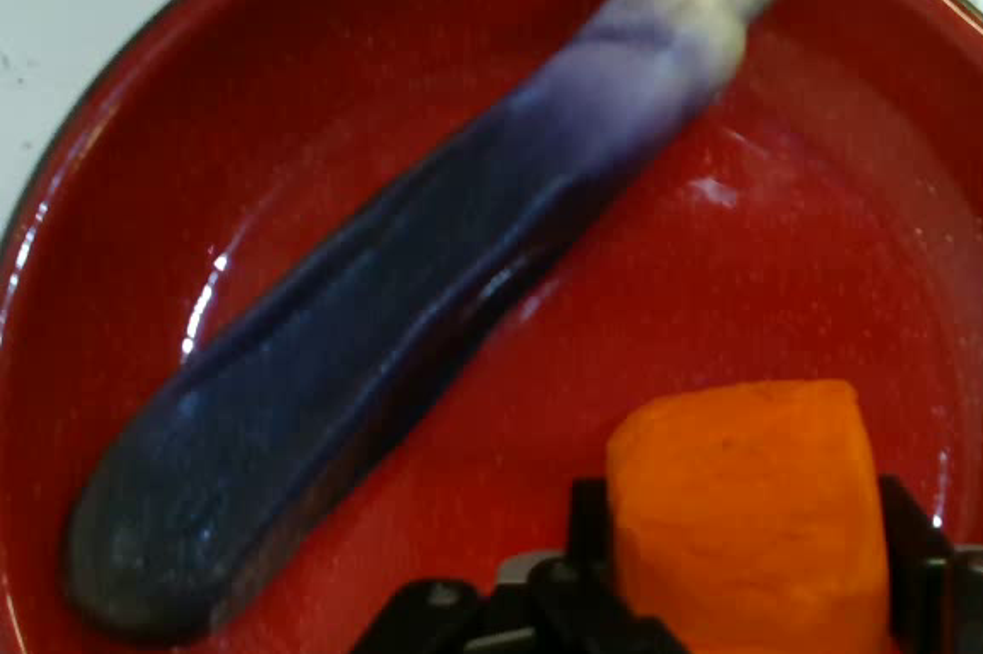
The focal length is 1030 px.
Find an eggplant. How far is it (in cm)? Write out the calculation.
Location: (411, 315)
Opposite edges: (363, 206), (491, 325)
Apparent size = √((491 − 363)² + (325 − 206)²) = 175 px
Real size ≈ 3.7 cm
Depth = focal length × real size / apparent size = 1030 × 3.7 / 175 = 21.8 cm
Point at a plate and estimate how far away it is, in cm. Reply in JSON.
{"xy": [920, 247], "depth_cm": 23.8}
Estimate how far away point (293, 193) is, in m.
0.248
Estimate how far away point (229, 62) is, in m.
0.227
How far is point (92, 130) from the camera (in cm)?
21.6
